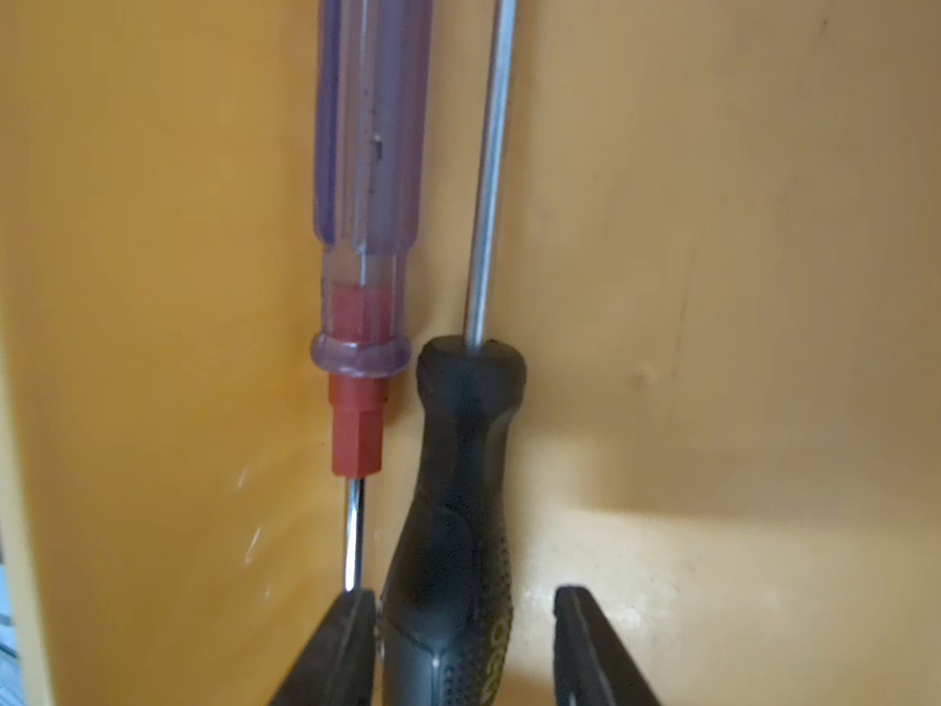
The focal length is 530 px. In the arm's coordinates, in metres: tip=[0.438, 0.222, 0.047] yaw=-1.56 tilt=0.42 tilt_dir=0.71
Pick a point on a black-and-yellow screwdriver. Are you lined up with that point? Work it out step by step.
Black-and-yellow screwdriver: pixel (465, 499)
Where the gripper would land: (469, 605)
Offset right in the image ≈ -0.002 m
Offset up in the image ≈ 0.018 m
Image right, in the arm's axes = (cos(yaw), sin(yaw)) = (cos(-1.56), sin(-1.56)) = (0.011, -1.000)
Image up, in the arm's axes = (-sin(yaw), cos(yaw)) = (1.000, 0.011)
Move = offset right × image right + offset up × image up = -0.002 × (0.011, -1.000) + 0.018 × (1.000, 0.011) = (0.018, 0.002) m
Goal = tip + move = (0.438, 0.222) + (0.018, 0.002) = (0.456, 0.224) m
Length of the move = √(0.018² + 0.002²) = 0.018 m
Lined up (within 0.02 m)? 0.018 < 0.02, so yes
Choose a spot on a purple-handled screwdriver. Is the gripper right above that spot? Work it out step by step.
Purple-handled screwdriver: pixel (374, 87)
Where the gripper would land: (469, 605)
Offset right in the image ≈ -0.019 m
Offset up in the image ≈ 0.087 m
Image right, in the arm's axes = (cos(yaw), sin(yaw)) = (cos(-1.56), sin(-1.56)) = (0.011, -1.000)
Image up, in the arm's axes = (-sin(yaw), cos(yaw)) = (1.000, 0.011)
Move = offset right × image right + offset up × image up = -0.019 × (0.011, -1.000) + 0.087 × (1.000, 0.011) = (0.087, 0.020) m
Goal = tip + move = (0.438, 0.222) + (0.087, 0.020) = (0.525, 0.242) m
Length of the move = √(0.087² + 0.020²) = 0.089 m
Lined up (within 0.02 m)? 0.089 ≥ 0.02, so no
